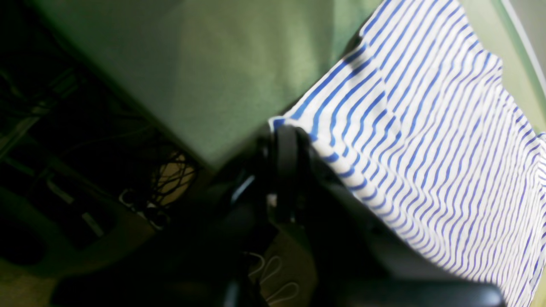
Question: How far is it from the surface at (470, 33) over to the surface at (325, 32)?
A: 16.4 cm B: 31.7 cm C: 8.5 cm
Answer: B

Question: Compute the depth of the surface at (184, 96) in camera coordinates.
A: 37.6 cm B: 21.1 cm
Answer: B

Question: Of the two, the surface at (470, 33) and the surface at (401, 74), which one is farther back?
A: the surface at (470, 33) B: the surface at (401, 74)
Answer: A

